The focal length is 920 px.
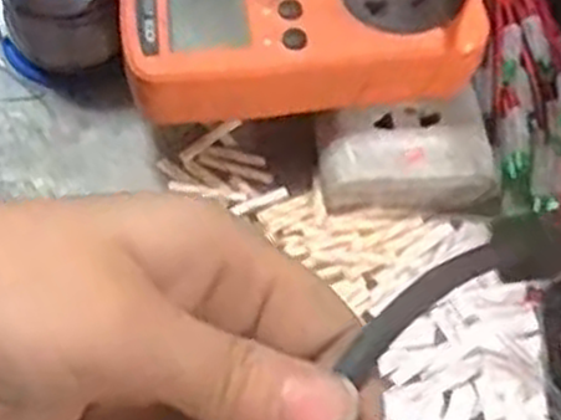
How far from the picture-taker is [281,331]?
0.215 m

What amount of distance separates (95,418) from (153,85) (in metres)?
0.134

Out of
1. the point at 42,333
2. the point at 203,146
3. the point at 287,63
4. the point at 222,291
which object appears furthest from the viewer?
the point at 203,146

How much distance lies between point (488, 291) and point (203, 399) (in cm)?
17.8

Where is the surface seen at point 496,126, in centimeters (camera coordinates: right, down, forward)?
(8.2, -3.3, 37.3)

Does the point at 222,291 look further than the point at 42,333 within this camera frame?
Yes

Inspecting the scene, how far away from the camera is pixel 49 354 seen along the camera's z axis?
17.8 cm

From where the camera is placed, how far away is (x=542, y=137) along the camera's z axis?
37.2 cm

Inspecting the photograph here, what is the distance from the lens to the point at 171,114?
1.093 feet

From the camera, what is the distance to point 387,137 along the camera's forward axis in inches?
13.92

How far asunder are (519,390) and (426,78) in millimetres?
111

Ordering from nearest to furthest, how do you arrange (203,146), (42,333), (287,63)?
(42,333) < (287,63) < (203,146)

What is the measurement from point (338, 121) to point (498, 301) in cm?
8.6

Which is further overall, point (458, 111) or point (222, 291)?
point (458, 111)

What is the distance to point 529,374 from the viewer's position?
1.098 feet

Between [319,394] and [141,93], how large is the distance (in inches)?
6.20

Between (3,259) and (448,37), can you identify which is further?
(448,37)

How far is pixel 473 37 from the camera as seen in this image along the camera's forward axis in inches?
13.08

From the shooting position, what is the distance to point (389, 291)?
345 mm

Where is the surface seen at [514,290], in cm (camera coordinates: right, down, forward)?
(8.2, 2.8, 34.9)

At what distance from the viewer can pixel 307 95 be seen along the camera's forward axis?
338mm

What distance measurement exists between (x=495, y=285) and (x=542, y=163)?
0.175 feet

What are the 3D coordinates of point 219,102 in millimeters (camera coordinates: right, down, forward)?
(-22, -39, 332)
